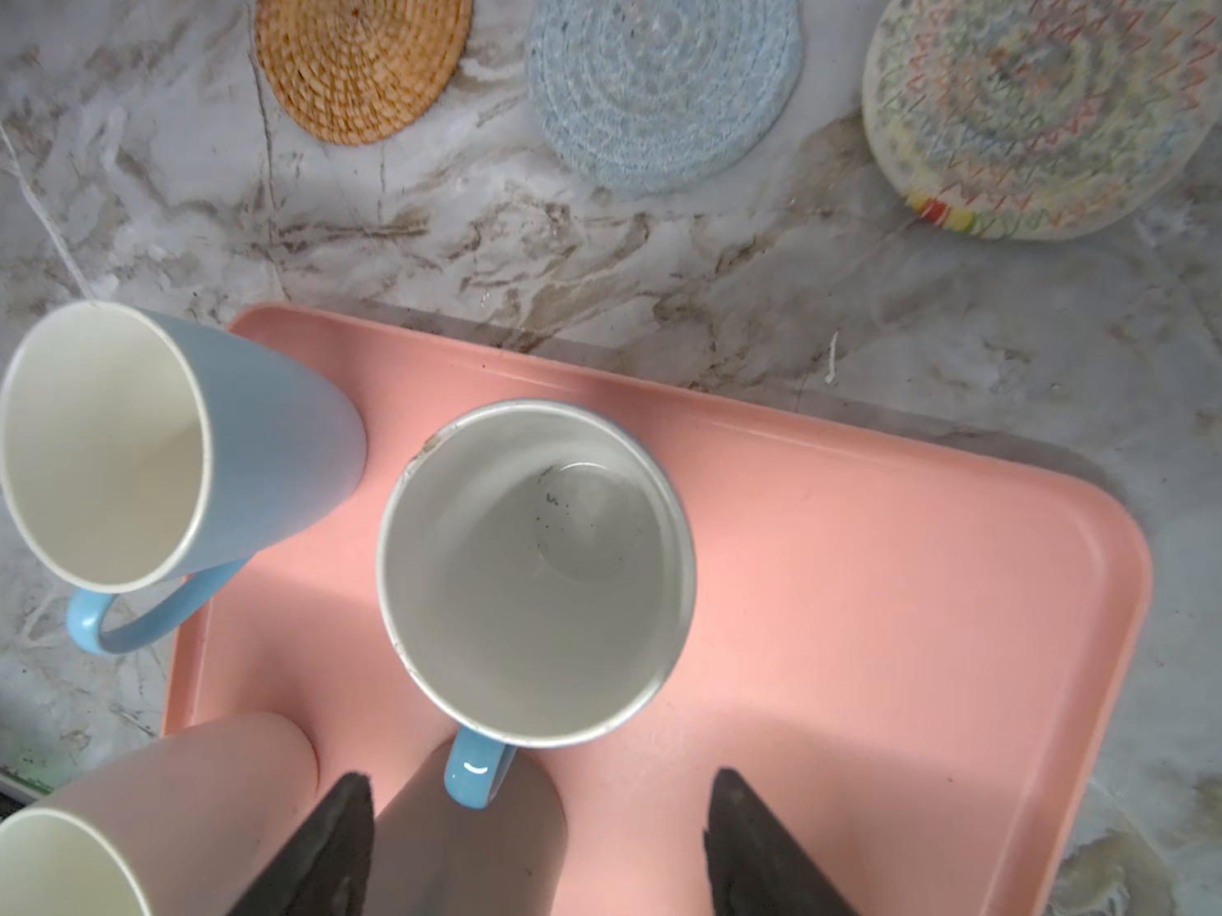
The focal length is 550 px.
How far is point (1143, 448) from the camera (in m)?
0.191
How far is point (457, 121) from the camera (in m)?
0.244
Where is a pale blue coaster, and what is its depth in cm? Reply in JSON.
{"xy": [663, 83], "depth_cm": 21.6}
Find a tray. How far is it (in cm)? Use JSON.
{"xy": [925, 588], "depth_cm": 20.7}
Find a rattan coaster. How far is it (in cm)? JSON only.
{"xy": [358, 63], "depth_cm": 24.8}
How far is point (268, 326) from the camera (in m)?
0.264
